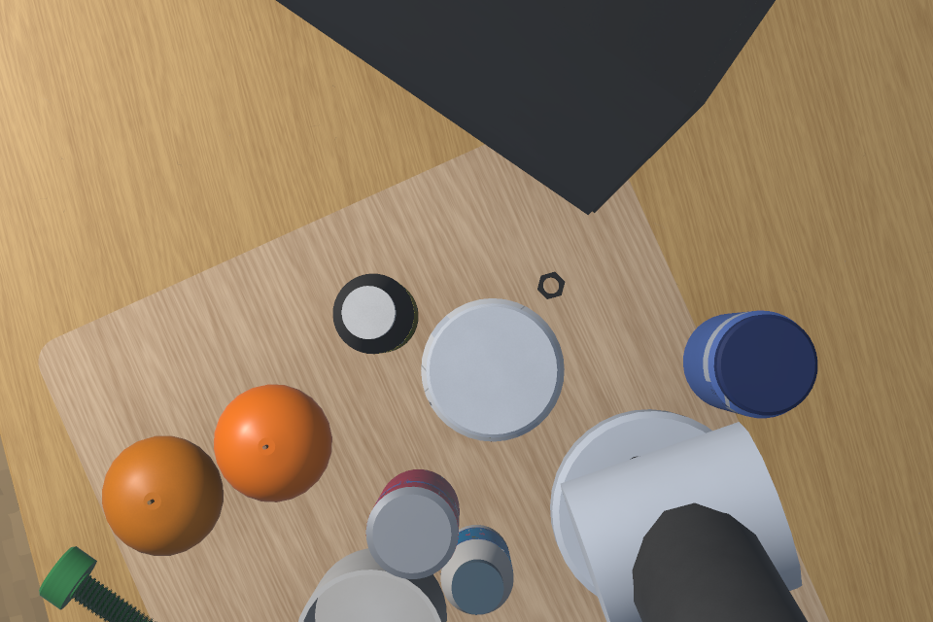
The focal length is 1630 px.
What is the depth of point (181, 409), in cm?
106.7
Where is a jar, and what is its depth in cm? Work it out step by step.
Pixel: (750, 363)
Endpoints: (750, 311), (750, 416)
Apparent size = 416 − 311 = 105 px
Actual size ≈ 6.0 cm
Distance from the camera = focal length × actual size / apparent size = 1630 × 6.0 / 105 = 93.1 cm
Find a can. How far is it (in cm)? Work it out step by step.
Pixel: (414, 525)
Endpoints: (366, 524), (458, 524)
Apparent size = 458 − 366 = 92 px
Actual size ≈ 5.2 cm
Distance from the camera = focal length × actual size / apparent size = 1630 × 5.2 / 92 = 92.1 cm
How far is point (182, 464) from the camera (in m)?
1.006
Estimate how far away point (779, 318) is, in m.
0.932
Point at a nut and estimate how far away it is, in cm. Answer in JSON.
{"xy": [557, 278], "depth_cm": 105.9}
